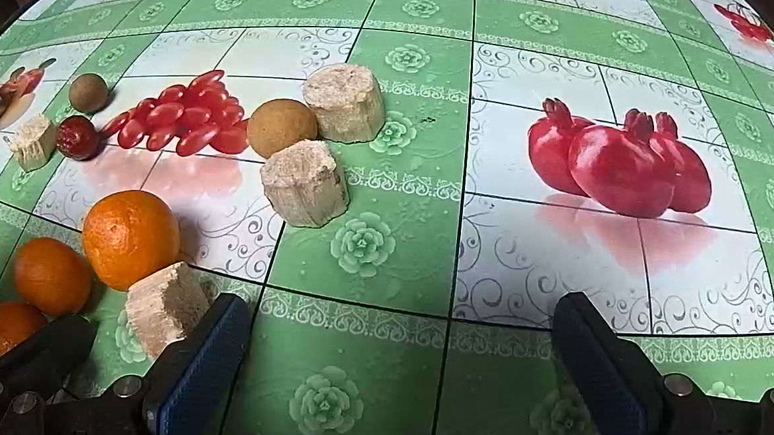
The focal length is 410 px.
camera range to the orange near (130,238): 10.2 centimetres
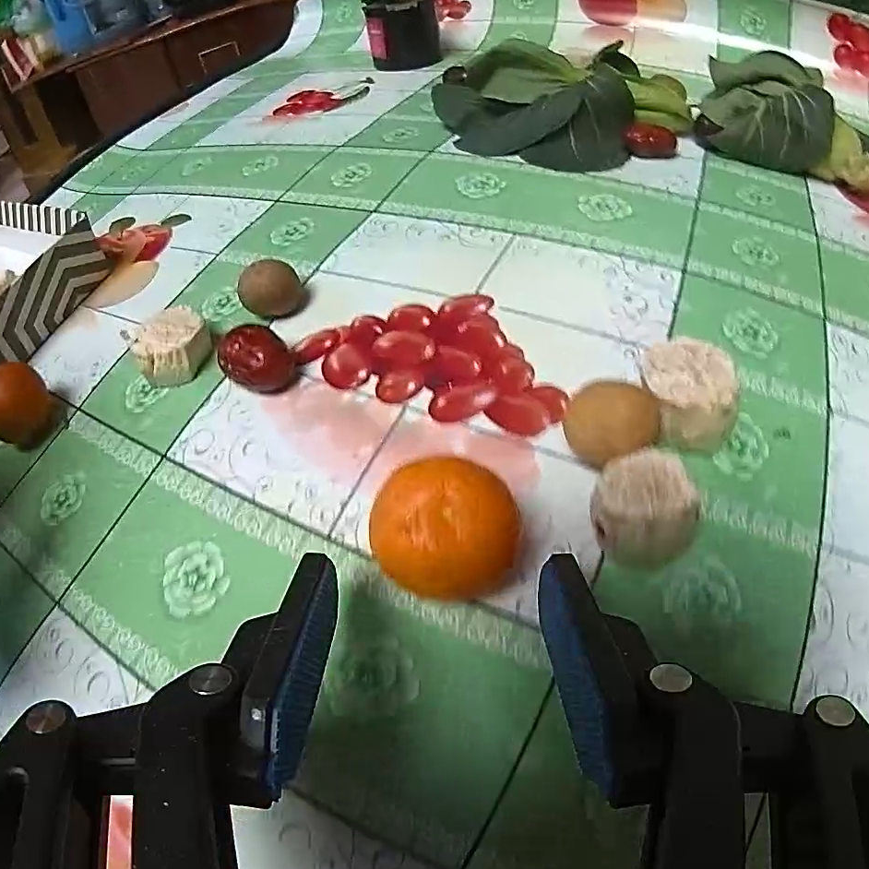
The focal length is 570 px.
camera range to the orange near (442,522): 11.5 centimetres
